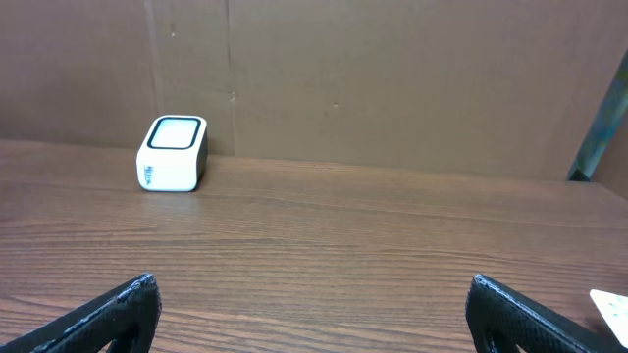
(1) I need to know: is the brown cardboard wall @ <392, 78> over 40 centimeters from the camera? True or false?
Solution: True.
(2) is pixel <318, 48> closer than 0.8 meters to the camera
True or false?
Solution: True.
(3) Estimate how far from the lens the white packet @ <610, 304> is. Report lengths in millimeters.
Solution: 297
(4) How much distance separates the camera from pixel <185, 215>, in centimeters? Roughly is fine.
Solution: 44
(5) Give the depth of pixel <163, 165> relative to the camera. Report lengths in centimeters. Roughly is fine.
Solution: 48
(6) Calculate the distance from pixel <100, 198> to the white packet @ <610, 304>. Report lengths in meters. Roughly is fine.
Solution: 0.62
